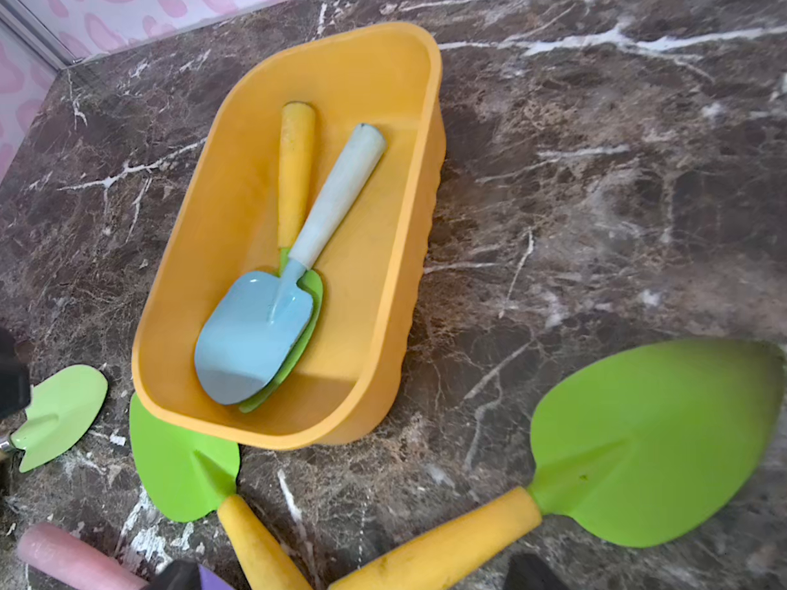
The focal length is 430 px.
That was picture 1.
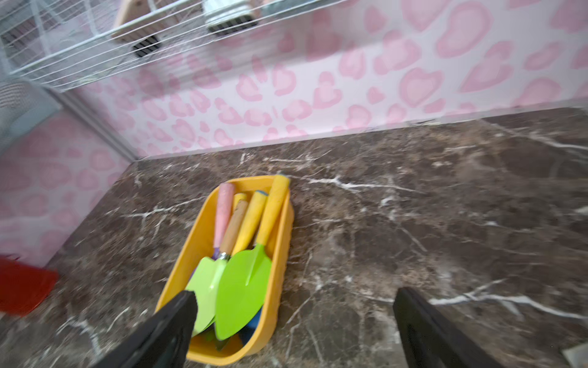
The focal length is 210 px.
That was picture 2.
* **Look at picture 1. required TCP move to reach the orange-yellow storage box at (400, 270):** 2.5 centimetres right, then 2.2 centimetres up, then 13.6 centimetres forward
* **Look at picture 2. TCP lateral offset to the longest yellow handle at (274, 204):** 2.8 centimetres left
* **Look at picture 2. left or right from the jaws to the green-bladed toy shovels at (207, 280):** Left
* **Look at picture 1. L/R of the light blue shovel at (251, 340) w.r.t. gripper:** Left
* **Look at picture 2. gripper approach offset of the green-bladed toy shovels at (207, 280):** 15.2 centimetres
